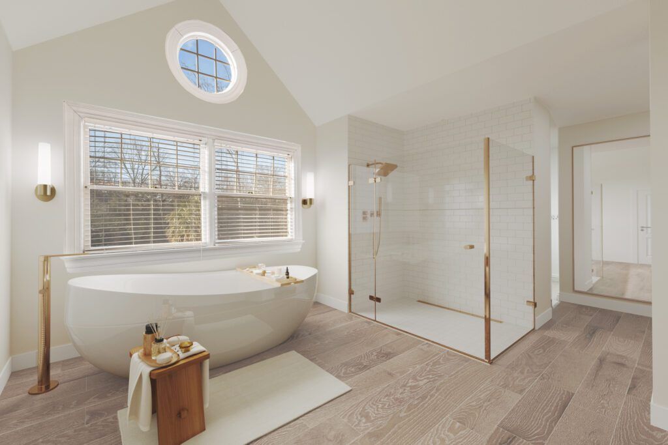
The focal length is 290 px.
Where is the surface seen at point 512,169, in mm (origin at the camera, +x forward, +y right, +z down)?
(3080, 1869, -560)

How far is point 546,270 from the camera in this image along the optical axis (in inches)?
141

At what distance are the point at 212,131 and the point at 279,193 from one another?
1119mm

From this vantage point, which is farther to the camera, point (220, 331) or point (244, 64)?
point (244, 64)

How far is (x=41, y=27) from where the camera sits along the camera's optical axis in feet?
7.65

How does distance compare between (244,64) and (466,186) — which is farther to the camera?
(244,64)

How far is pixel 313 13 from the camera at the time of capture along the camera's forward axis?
286 centimetres

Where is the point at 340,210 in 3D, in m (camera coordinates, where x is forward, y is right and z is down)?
(3.88, 0.09, -0.15)

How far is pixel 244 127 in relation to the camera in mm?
3574

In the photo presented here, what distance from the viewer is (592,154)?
410cm

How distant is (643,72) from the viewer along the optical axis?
269 centimetres

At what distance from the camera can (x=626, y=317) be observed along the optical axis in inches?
141

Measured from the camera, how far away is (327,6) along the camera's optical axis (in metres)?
2.74

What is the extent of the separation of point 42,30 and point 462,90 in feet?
12.4

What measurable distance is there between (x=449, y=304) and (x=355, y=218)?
1.54 meters

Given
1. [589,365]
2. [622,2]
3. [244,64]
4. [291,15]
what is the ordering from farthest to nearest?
1. [244,64]
2. [291,15]
3. [589,365]
4. [622,2]

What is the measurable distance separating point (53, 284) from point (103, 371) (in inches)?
34.5

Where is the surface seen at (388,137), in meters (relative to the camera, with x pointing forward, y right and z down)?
(4.26, 0.79, -1.24)

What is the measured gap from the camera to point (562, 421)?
1793mm

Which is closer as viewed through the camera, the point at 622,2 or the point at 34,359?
the point at 622,2

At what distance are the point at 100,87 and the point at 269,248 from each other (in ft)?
7.66

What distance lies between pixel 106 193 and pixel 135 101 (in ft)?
3.06

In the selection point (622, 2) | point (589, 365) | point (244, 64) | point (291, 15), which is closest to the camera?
point (622, 2)
